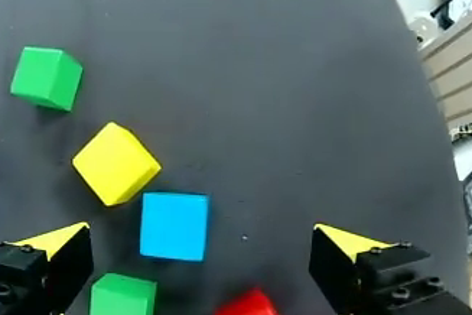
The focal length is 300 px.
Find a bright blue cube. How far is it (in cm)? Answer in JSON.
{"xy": [175, 218], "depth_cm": 13.5}
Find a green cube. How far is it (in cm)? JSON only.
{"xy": [120, 299], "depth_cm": 12.7}
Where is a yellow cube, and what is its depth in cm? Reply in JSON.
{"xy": [114, 162], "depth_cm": 14.2}
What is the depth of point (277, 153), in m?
0.168
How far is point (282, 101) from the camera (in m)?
0.175
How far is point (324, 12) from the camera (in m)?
0.187
